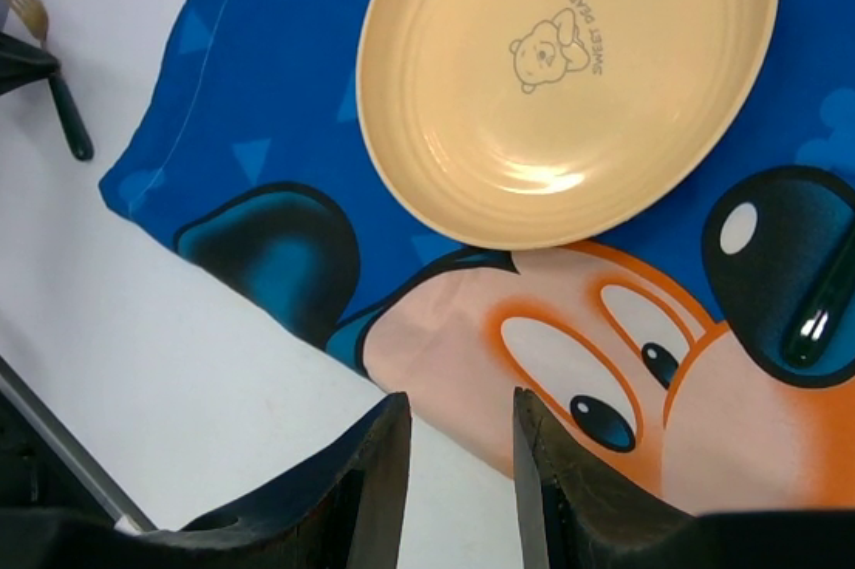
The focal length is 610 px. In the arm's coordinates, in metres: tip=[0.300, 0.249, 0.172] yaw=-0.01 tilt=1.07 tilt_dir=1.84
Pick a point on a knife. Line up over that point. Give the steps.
Knife: at (851, 258)
Going straight down, the gripper lands at: (614, 401)
Gap right in the picture ≈ 0.095 m
Gap up in the picture ≈ 0.053 m
Picture right, in the arm's axes = (cos(yaw), sin(yaw)) = (cos(-0.01), sin(-0.01)) = (1.000, -0.010)
Picture up, in the arm's axes = (-sin(yaw), cos(yaw)) = (0.010, 1.000)
Move = gap right · picture right + gap up · picture up = 0.095 · (1.000, -0.010) + 0.053 · (0.010, 1.000) = (0.096, 0.052) m
New position = tip + move = (0.300, 0.249) + (0.096, 0.052) = (0.396, 0.301) m
Distance to move = √(0.096² + 0.052²) = 0.109 m
Lined up to begin with (within 0.02 m)? 0.109 ≥ 0.02, so no
